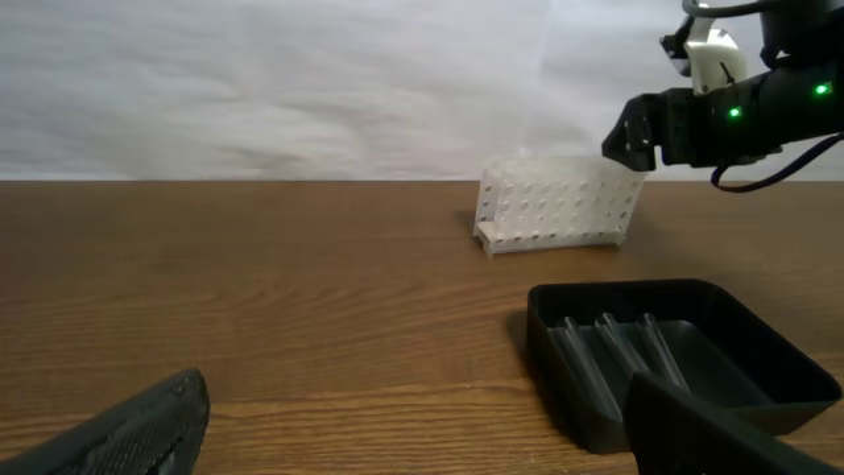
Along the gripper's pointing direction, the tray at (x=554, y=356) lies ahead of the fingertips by 17.1 cm.
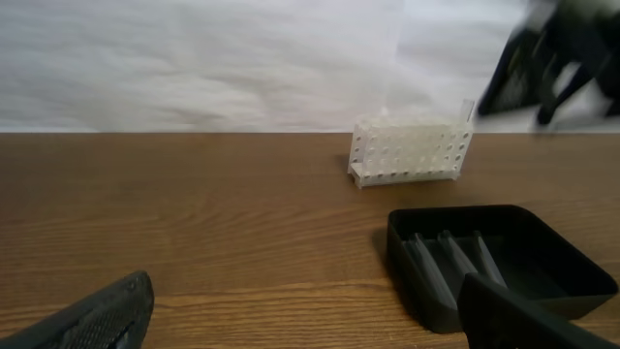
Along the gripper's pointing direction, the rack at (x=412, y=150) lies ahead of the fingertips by 37.3 cm.
